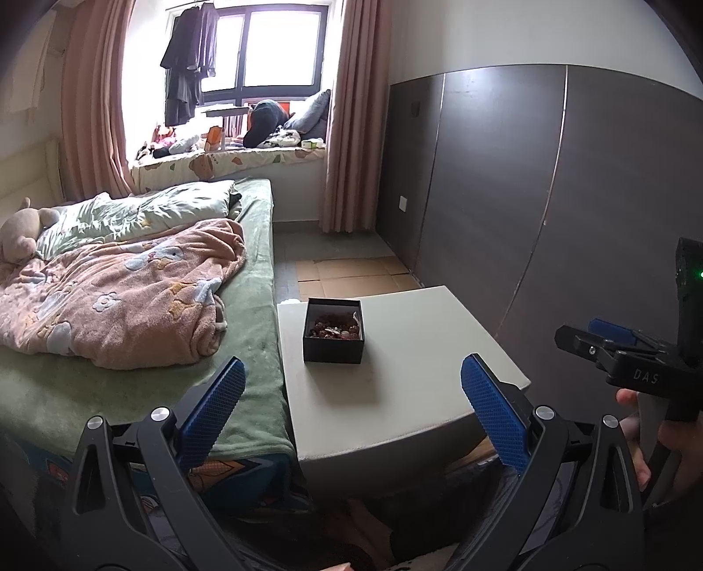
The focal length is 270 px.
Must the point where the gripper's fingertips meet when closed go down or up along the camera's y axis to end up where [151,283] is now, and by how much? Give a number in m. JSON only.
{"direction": "up", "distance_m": 0.031}

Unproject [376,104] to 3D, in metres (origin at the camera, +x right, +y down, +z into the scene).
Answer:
(0.169, -1.233, 1.589)

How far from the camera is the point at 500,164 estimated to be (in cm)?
85.8

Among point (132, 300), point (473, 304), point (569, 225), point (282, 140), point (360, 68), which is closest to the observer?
point (132, 300)

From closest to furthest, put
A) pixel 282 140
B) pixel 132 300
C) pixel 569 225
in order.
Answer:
pixel 132 300
pixel 569 225
pixel 282 140

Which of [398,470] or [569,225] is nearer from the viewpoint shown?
[398,470]

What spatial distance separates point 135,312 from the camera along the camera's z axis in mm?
408

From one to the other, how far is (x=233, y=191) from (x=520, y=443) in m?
1.439

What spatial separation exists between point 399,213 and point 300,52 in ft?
7.037

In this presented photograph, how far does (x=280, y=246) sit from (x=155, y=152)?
1.514 m

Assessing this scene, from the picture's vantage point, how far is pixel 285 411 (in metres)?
0.401

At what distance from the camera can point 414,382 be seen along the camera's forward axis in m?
0.448

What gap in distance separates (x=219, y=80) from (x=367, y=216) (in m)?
2.194

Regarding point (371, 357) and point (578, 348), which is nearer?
point (578, 348)

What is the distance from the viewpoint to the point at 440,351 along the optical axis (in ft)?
1.697

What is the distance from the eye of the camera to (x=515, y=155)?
77.4cm

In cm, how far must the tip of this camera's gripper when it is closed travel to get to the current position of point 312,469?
32.9

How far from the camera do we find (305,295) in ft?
4.626

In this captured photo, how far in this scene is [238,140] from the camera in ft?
6.524

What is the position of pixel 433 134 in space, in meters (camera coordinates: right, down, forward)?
(0.439, -0.794, 1.259)

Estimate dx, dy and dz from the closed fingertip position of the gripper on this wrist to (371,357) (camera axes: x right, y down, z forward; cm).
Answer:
(3.6, 10.9, 36.5)

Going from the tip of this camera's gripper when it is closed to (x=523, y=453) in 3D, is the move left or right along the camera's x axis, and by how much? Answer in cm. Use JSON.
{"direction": "right", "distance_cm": 5.4}

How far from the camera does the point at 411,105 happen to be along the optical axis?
140.4 cm

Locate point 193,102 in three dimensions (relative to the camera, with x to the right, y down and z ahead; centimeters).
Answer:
(-141.8, -159.7, 170.7)

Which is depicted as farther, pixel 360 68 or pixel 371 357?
pixel 360 68

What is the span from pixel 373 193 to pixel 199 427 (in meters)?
2.034

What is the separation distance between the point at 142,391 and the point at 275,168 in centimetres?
177.4
